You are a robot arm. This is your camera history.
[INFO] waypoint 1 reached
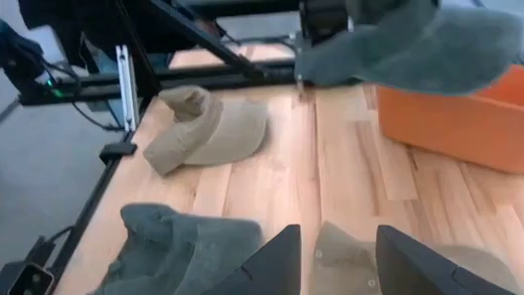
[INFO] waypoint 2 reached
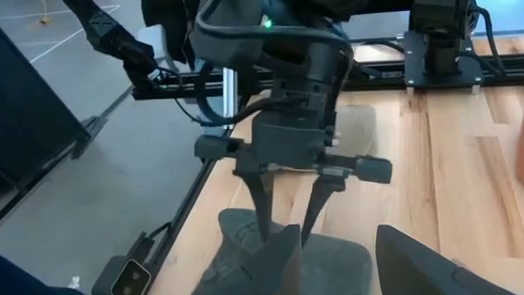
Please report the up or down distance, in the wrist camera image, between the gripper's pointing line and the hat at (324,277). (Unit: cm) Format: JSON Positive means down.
{"down_cm": 14.5}
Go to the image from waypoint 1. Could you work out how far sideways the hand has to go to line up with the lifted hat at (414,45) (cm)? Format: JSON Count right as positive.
{"right_cm": 8.4}
